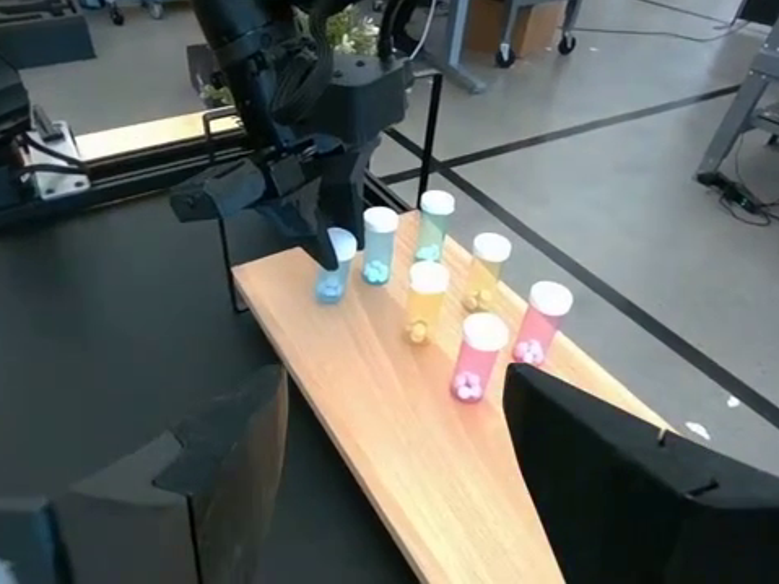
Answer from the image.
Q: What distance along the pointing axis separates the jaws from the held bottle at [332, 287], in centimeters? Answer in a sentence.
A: Ignoring sideways offset, the held bottle at [332, 287] is ahead of the fingertips along the approach axis by 28.6 cm.
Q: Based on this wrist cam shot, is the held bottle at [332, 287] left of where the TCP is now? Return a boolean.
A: True
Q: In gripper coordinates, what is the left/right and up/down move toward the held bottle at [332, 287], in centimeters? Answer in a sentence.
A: It's 2.0 cm to the left and 8.3 cm down in the gripper's frame.
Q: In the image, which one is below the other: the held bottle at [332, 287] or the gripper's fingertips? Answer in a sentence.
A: In the image, the gripper's fingertips are below the held bottle at [332, 287].
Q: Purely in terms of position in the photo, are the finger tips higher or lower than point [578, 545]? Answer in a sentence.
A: In the photo, the finger tips appear higher than point [578, 545].
